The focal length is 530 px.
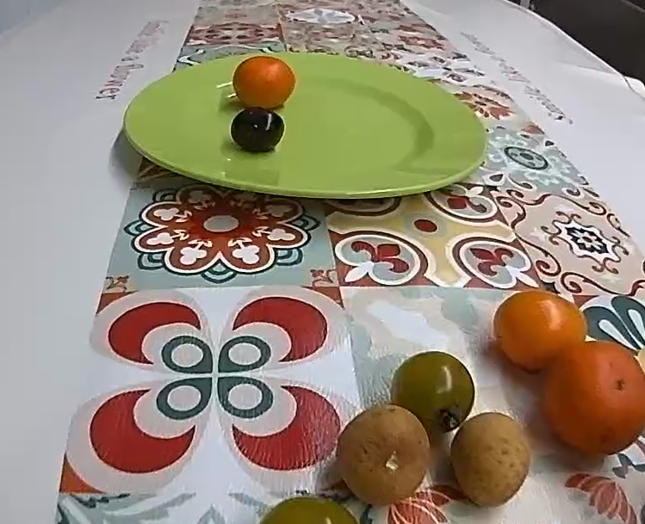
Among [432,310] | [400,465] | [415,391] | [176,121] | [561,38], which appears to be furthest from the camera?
[561,38]

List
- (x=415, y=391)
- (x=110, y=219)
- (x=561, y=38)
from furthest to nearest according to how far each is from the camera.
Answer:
(x=561, y=38), (x=110, y=219), (x=415, y=391)

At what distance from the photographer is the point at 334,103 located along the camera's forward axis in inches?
14.06

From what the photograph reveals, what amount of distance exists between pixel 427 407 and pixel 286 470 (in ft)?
0.16

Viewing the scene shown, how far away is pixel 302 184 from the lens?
0.24 metres

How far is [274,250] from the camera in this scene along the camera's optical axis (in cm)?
23.2

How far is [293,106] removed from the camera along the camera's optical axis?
348 millimetres

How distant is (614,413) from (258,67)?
278 mm

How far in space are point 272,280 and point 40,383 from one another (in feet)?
0.33

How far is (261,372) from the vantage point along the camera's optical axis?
0.591 feet

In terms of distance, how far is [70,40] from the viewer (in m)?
0.53

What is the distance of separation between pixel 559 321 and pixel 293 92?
0.839 feet

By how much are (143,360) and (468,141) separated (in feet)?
0.73

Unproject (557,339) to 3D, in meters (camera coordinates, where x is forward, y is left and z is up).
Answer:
(0.178, -0.086, -0.024)

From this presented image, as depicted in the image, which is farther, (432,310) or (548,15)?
(548,15)

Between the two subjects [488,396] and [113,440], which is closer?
[113,440]

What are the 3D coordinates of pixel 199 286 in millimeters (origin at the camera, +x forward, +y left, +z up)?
(212, 50, -10)

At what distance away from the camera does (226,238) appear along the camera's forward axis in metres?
0.24

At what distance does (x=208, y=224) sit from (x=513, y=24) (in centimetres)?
73.2

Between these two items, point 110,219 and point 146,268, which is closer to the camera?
point 146,268

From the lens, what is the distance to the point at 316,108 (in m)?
0.35

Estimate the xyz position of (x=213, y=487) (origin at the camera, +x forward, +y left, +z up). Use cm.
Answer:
(14.5, 3.2, -6.7)

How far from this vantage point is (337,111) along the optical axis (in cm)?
34.7
